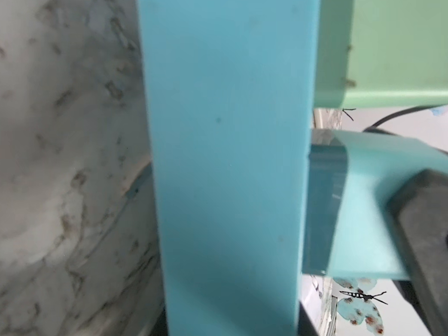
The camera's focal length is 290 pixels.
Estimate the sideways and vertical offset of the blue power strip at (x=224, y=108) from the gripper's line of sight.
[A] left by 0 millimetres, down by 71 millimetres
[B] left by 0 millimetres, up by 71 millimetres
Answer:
B
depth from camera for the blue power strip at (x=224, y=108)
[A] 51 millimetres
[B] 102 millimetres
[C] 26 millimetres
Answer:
A
